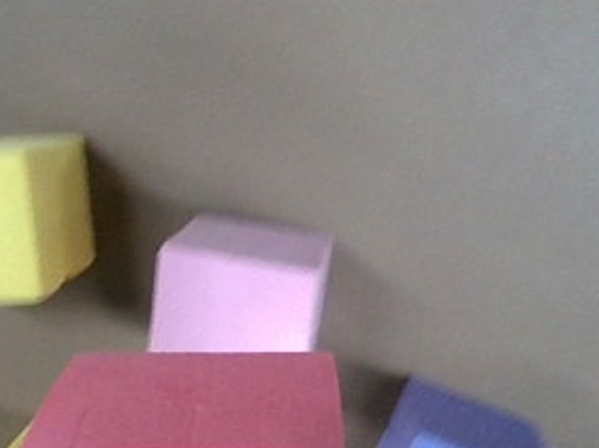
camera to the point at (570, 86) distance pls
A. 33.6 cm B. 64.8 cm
A.
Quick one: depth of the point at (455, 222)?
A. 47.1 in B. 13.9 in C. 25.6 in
B.
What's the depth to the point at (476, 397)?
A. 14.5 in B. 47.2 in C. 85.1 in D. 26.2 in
A.
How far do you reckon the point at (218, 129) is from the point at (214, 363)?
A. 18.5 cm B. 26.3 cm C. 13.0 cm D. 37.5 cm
A.
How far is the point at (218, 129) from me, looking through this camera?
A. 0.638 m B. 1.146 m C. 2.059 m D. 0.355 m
D.
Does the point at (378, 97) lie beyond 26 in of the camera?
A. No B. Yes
A.
